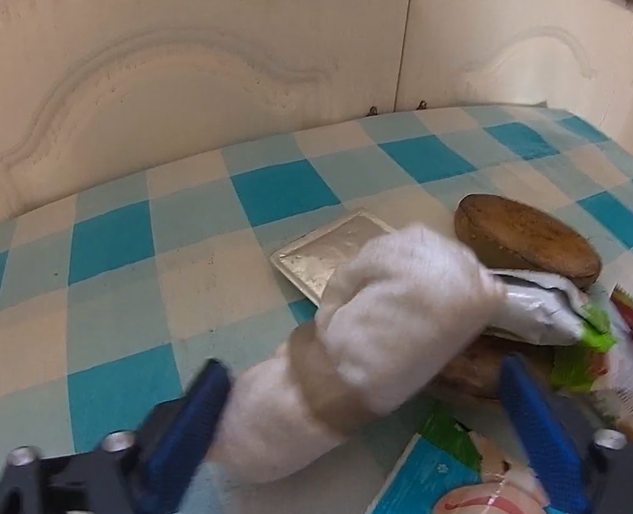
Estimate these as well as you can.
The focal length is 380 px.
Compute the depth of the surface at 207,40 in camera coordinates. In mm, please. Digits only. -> 218
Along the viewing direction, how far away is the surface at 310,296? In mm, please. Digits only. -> 164
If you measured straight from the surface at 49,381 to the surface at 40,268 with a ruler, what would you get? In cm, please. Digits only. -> 8.2
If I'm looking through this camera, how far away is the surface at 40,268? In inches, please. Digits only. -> 7.4
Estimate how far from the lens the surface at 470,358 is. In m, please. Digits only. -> 0.121
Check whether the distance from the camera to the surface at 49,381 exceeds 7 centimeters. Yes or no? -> Yes
